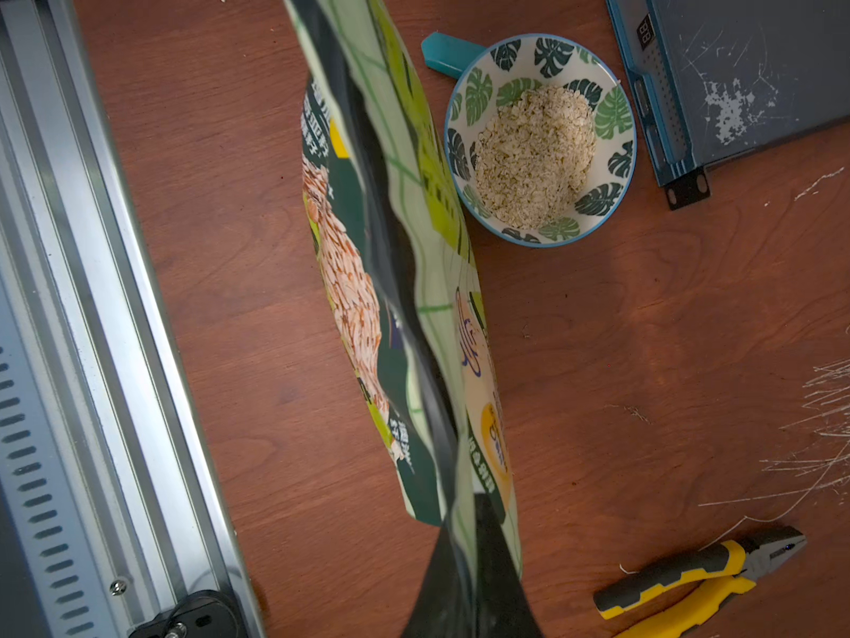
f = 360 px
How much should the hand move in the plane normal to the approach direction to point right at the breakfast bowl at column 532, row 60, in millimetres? 36 mm right, 122 mm up
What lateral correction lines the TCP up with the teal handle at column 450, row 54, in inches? 0.8 in left
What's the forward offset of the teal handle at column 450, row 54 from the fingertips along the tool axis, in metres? Roughly 0.251 m
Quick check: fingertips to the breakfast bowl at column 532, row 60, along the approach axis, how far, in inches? Roughly 8.6 in
